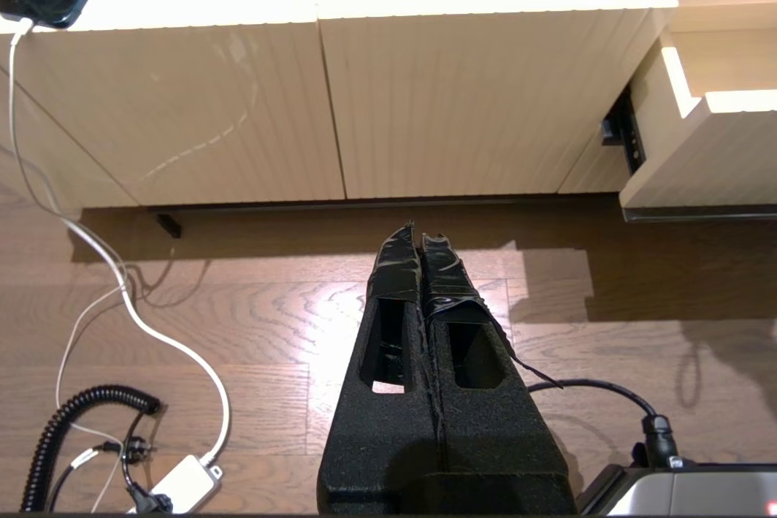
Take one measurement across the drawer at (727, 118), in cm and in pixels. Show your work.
True size ≈ 17.6 cm
Opposite edges: (725, 30), (730, 204)
Size in the image = √((730 − 725)² + (204 − 30)²) = 174 px
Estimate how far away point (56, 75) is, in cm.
47.1
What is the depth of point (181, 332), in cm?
82.1
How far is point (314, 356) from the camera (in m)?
0.798
